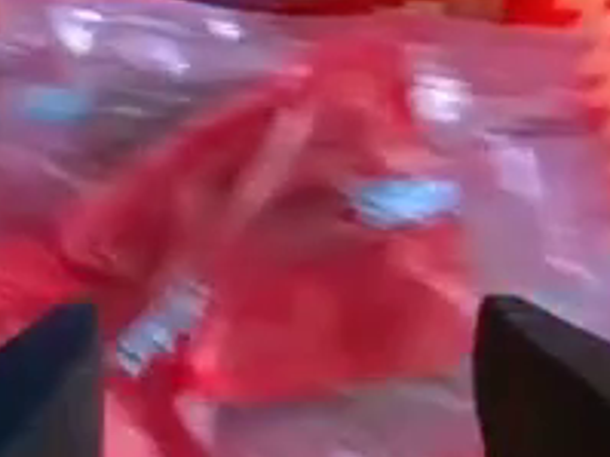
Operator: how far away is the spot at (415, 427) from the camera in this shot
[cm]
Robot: Around 18.2 centimetres.
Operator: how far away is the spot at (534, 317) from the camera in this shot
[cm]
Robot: Around 10.3 centimetres.
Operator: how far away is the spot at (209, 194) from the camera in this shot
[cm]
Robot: Around 18.0 centimetres.
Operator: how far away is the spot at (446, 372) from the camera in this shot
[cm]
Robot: Around 18.2 centimetres.
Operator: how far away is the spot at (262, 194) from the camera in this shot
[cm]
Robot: Around 17.9 centimetres.
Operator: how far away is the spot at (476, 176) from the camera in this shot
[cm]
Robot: Around 18.4 centimetres.
